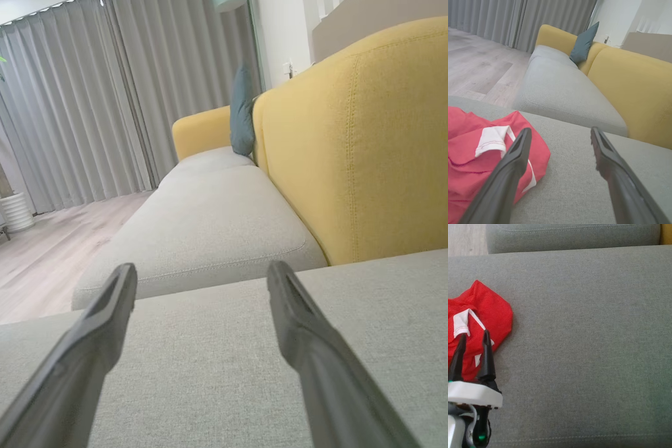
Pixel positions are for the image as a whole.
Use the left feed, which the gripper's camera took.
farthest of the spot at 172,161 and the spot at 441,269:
The spot at 172,161.
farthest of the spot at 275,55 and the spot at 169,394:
The spot at 275,55.
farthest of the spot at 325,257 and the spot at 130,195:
The spot at 130,195.
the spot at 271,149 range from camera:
1.36 meters.
